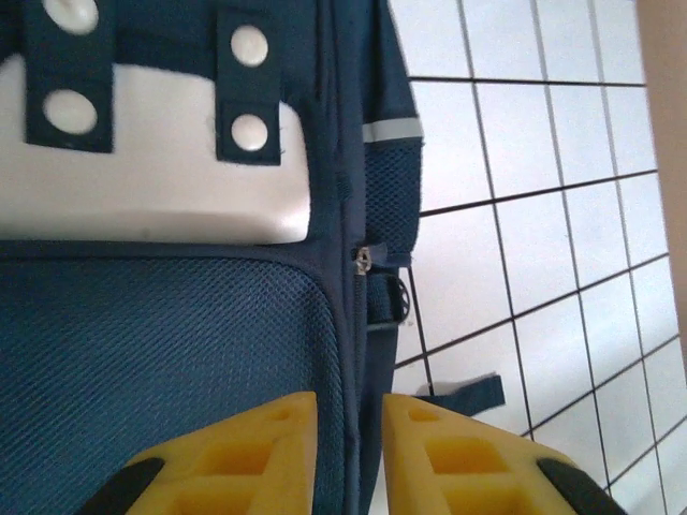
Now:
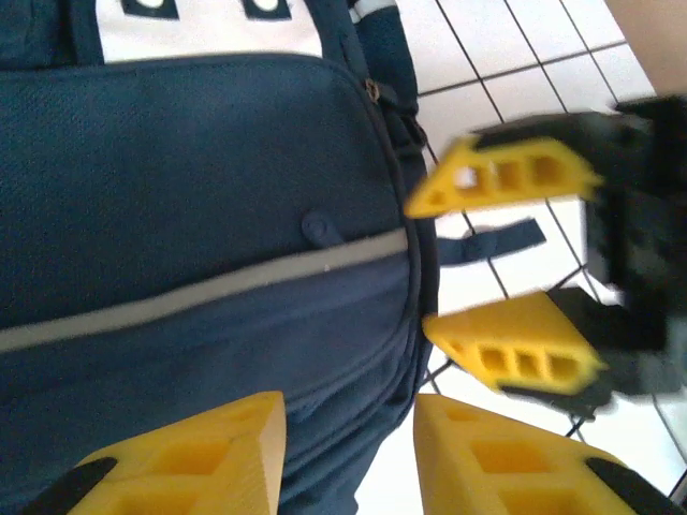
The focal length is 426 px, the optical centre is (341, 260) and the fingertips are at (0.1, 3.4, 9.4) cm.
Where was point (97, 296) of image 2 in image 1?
out of view
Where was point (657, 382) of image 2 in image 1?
out of view
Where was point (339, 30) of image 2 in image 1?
[343, 187]
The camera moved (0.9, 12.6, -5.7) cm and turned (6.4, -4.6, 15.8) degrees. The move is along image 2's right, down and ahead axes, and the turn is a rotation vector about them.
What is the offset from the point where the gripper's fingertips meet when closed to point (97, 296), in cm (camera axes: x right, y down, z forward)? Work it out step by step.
In image 1: out of view, so can't triangulate
Depth by eye: about 16.0 cm
Right of the camera = (x - centre x) * depth / focal length = (97 - 341) * 16.0 / 426 = -9.2 cm
Down from the camera = (y - centre y) * depth / focal length = (296 - 260) * 16.0 / 426 = 1.4 cm
Offset = (right, down, depth) - fingertips = (-9.2, 1.4, 16.0) - (0.1, 3.4, 9.4) = (-9.3, -2.0, 6.6) cm
If I closed now, would that point be between the fingertips? no
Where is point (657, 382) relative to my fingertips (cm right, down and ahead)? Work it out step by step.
In image 1: out of view, so can't triangulate
Depth by eye: about 14.2 cm
Right of the camera: about 10.7 cm
Down from the camera: about 4.1 cm
Offset = (right, down, depth) - fingertips = (10.7, 4.1, 14.2) - (0.1, 3.4, 9.4) = (10.6, 0.7, 4.8) cm
If I closed now, would that point be between the fingertips? no
